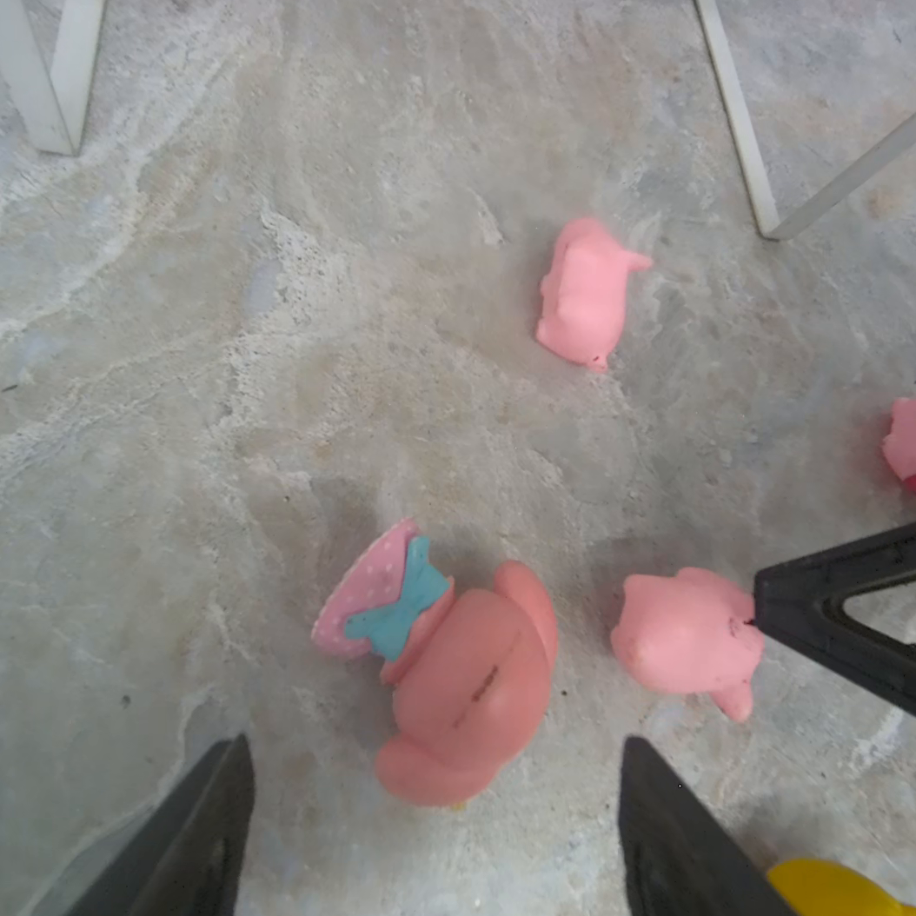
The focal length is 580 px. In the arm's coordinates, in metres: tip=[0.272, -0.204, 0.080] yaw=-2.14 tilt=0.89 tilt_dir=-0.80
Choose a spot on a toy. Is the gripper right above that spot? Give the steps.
Toy: pixel (580, 325)
Spot straight below the gripper: (365, 731)
Error right in the image ~ 0.062 m
Error up in the image ~ 0.113 m
Image right, in the arm's axes = (cos(yaw), sin(yaw)) = (cos(-2.14), sin(-2.14)) = (-0.539, -0.842)
Image up, in the arm's axes = (-sin(yaw), cos(yaw)) = (0.842, -0.539)
Move = error right * image right + error up * image up = 0.062 * (-0.539, -0.842) + 0.113 * (0.842, -0.539) = (0.062, -0.113) m
New position = tip + move = (0.272, -0.204) + (0.062, -0.113) = (0.334, -0.317) m
Length of the move = sqrt(0.062**2 + (-0.113)**2) = 0.129 m
Lined up (within 0.02 m)? 0.129 >= 0.02, so no
